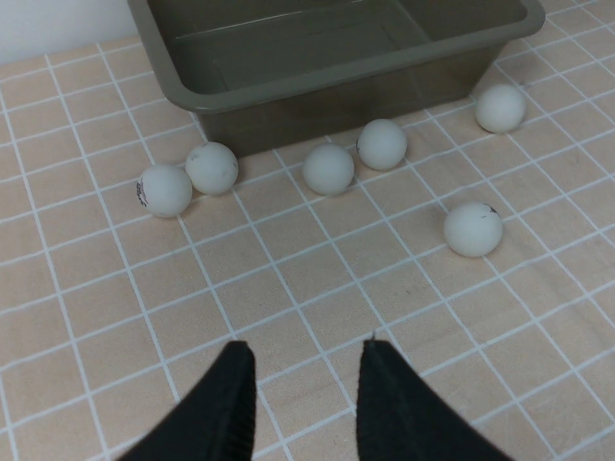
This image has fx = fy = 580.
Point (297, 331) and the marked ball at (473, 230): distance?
approximately 14.0 cm
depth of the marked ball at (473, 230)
approximately 40.3 cm
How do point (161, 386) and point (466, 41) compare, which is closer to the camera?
point (161, 386)
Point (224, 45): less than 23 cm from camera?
no
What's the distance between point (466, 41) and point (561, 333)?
approximately 22.0 cm
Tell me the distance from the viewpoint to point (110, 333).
approximately 38.1 cm
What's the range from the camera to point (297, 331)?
approximately 38.8 cm
